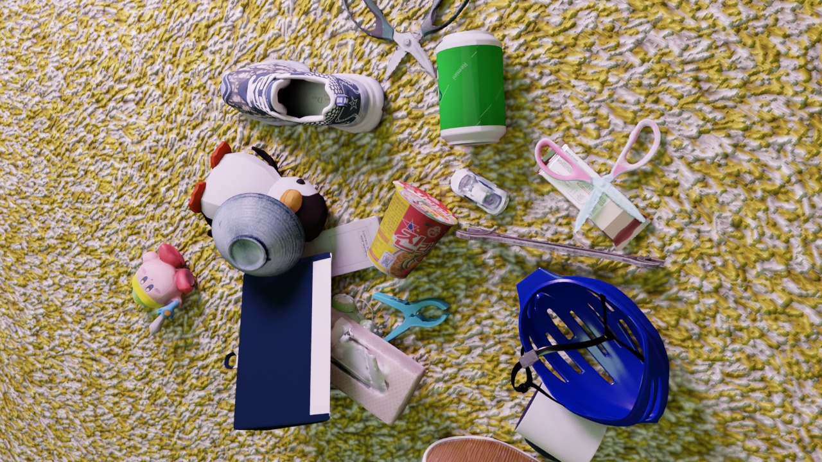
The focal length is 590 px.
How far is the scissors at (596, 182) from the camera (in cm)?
76.2
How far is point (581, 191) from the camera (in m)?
0.77
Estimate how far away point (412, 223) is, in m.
0.78
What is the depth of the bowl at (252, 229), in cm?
82.9
